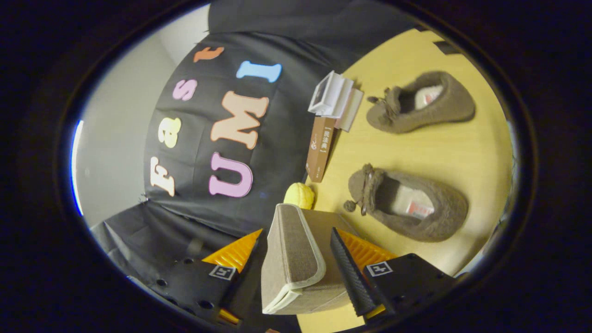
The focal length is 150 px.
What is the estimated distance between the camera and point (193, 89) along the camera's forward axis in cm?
73.6

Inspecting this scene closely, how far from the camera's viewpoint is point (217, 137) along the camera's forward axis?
0.865 meters

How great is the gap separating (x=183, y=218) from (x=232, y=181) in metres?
0.600

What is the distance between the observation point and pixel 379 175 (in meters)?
0.181

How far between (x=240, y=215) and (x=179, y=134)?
0.827 m

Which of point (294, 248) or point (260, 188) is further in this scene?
point (260, 188)

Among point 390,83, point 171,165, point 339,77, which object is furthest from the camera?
point 171,165

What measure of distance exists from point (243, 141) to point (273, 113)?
0.279 metres

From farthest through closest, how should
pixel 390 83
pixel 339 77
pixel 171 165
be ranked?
pixel 171 165 → pixel 339 77 → pixel 390 83

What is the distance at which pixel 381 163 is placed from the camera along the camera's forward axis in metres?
0.284

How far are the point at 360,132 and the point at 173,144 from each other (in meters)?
1.196

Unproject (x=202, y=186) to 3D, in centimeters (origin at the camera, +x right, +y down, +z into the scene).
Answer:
(-69.2, 11.6, 92.7)

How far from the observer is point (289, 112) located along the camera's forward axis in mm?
885

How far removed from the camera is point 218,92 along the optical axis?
784 mm

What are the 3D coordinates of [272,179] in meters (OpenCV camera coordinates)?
(-0.177, 0.051, 0.987)

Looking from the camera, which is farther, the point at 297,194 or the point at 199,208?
the point at 199,208

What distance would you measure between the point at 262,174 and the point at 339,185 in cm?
64.1

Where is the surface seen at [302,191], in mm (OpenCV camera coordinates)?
(11, 84, 574)

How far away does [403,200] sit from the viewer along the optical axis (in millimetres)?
194

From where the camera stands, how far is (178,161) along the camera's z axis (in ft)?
2.803

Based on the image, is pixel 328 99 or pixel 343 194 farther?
pixel 328 99

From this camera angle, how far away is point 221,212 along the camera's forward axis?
98.7 cm

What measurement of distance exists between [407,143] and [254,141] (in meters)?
0.854
